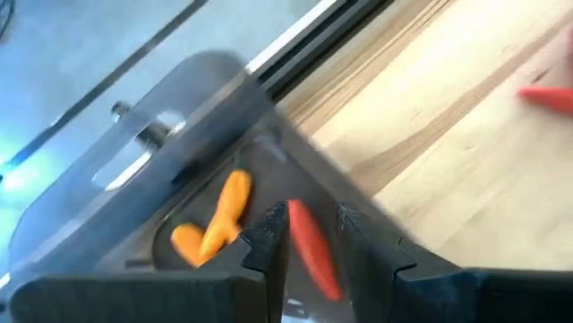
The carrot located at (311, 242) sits 0.165 metres from the camera.
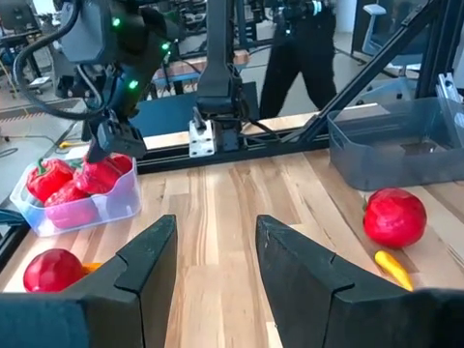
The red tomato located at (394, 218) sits 0.349 metres from the camera.
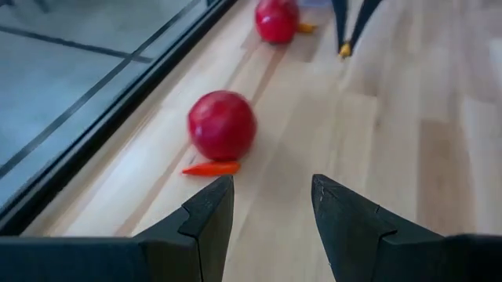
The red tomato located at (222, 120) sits 0.222 metres from the camera.
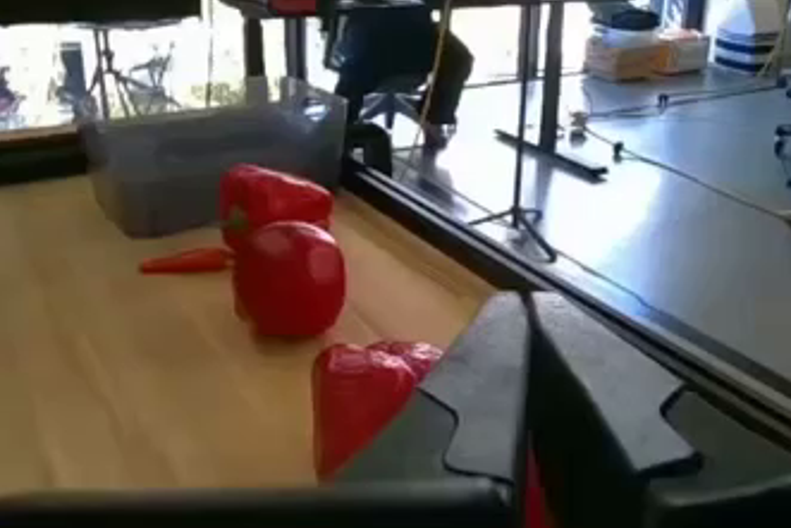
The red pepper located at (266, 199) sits 0.516 metres from the camera.
